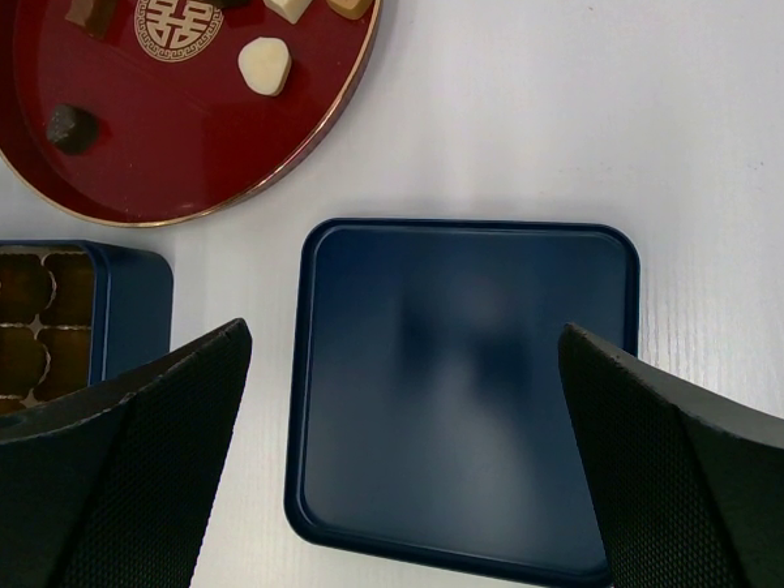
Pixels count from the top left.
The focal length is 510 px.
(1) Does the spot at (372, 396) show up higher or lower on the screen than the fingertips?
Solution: The spot at (372, 396) is lower in the picture.
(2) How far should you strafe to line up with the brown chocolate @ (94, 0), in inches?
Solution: My estimate is 8.3 inches left.
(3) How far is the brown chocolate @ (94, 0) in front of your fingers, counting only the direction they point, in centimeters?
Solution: 27.5 centimeters along the approach axis.
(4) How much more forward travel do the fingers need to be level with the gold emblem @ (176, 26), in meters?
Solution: About 0.262 meters along the axis.
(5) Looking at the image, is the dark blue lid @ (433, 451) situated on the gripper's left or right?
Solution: For the dark blue lid @ (433, 451), it's right.
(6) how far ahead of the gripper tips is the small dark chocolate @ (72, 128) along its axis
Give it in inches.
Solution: It's 8.1 inches.
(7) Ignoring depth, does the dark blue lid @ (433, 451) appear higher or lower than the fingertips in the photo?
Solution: In the photo, the dark blue lid @ (433, 451) appears lower than the fingertips.
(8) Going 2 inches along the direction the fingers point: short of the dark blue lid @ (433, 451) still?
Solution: No
